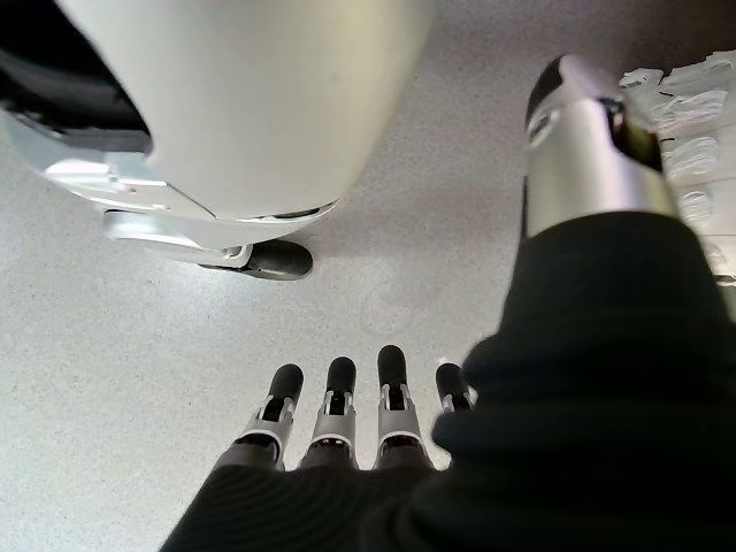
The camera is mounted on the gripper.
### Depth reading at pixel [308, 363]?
Depth: 576mm.

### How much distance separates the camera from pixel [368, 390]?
Around 589mm.

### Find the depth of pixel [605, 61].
Close to 569mm.

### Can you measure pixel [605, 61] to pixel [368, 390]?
That's roughly 658mm.

